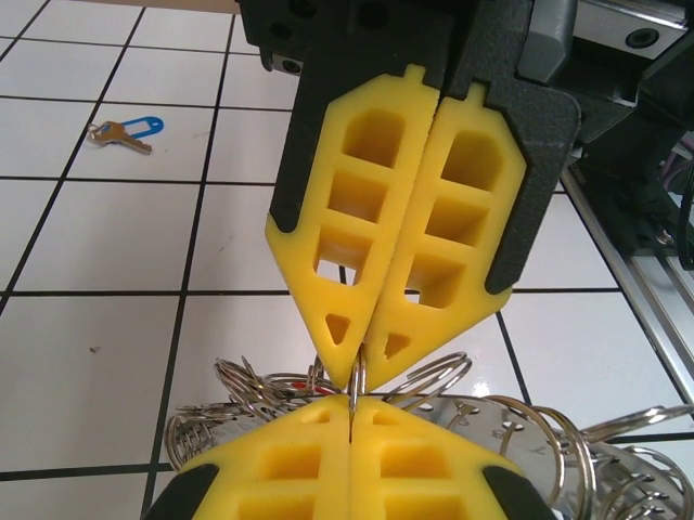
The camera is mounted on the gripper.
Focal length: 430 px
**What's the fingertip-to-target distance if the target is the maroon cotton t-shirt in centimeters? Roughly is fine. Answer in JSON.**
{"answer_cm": null}

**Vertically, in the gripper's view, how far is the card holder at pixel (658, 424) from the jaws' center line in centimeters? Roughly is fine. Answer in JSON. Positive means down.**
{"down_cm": null}

